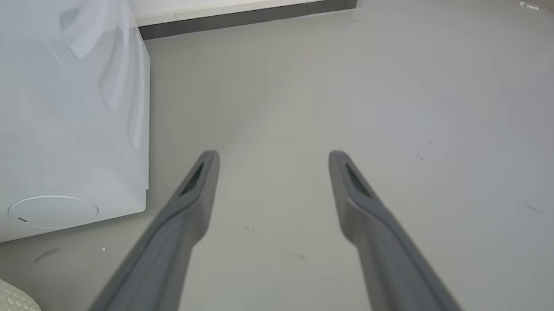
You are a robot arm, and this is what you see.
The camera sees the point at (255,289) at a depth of 44.5cm.
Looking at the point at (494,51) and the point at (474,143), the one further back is the point at (494,51).
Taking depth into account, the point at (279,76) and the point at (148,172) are 41.2cm apart.
